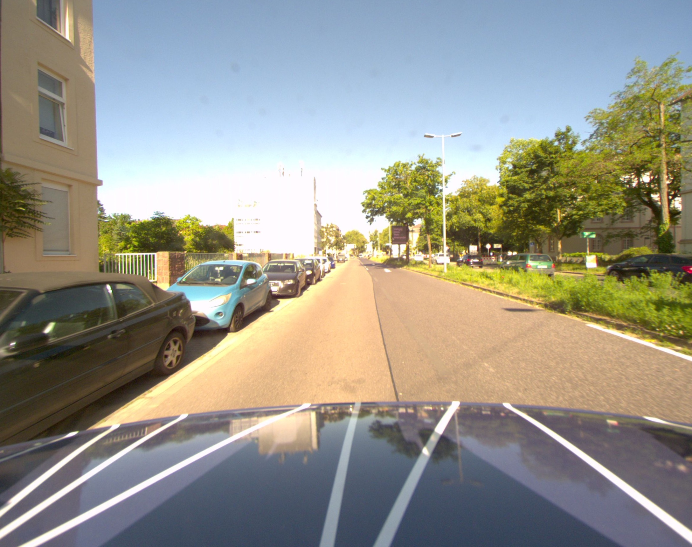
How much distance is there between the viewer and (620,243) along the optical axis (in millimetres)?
35748

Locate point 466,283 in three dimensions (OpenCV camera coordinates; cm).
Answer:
(548, 41, 1278)

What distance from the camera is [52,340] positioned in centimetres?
274

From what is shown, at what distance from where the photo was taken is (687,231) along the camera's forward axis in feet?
71.9

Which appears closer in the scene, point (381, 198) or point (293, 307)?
point (293, 307)

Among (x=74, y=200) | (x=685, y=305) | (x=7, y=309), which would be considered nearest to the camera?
(x=7, y=309)

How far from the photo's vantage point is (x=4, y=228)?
8.63 metres

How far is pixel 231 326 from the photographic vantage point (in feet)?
20.2

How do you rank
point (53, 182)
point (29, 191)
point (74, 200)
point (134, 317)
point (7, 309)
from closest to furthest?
1. point (7, 309)
2. point (134, 317)
3. point (29, 191)
4. point (53, 182)
5. point (74, 200)

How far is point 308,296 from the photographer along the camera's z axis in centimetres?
1236

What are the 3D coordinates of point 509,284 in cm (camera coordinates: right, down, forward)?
(624, 40, 1067)

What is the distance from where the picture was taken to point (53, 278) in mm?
9997

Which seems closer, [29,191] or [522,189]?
[29,191]

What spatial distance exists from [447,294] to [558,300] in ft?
14.2

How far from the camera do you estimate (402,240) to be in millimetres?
40952

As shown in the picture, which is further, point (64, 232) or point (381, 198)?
point (381, 198)

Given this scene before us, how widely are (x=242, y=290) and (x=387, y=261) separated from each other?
1608 inches

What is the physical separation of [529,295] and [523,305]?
54 centimetres

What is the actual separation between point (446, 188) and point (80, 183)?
20.9 metres

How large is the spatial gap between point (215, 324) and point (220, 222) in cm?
3312

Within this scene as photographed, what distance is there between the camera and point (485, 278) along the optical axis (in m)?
12.4

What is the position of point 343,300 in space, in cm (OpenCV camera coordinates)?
(-3, 98, 1082)

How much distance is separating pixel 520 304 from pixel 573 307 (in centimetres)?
188
